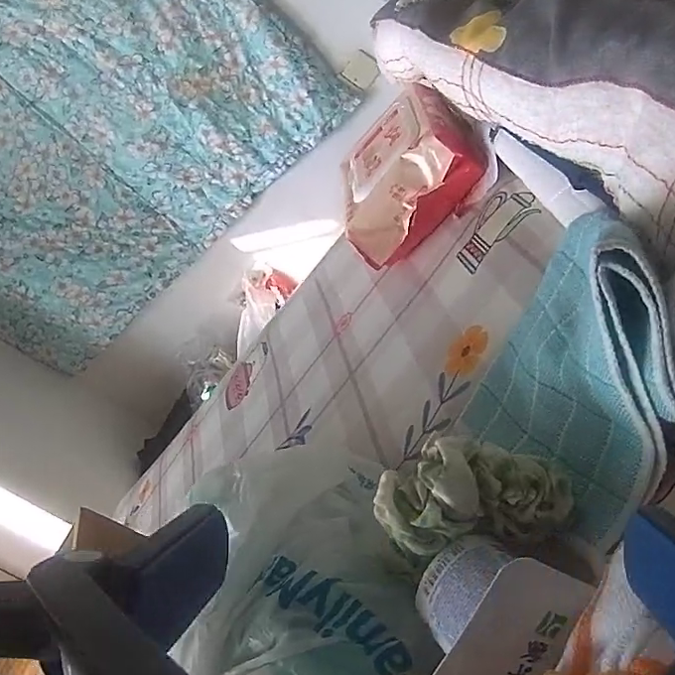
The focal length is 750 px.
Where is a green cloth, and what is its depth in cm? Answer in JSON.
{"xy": [464, 483], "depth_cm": 30.1}
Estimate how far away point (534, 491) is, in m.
0.311
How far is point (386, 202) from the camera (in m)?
0.587
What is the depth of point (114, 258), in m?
2.078
